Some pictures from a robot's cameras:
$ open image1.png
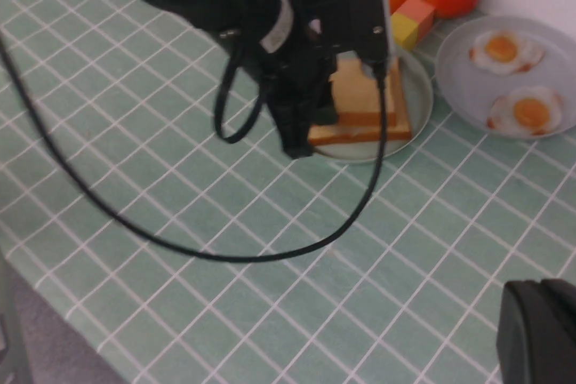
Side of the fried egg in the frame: right.
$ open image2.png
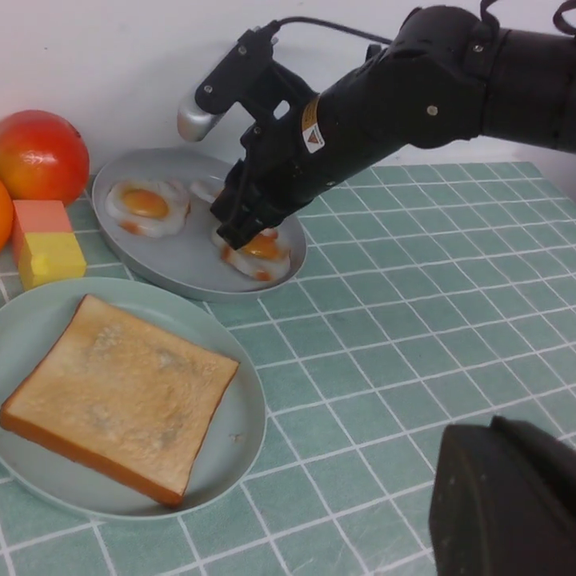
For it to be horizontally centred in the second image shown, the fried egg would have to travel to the right.
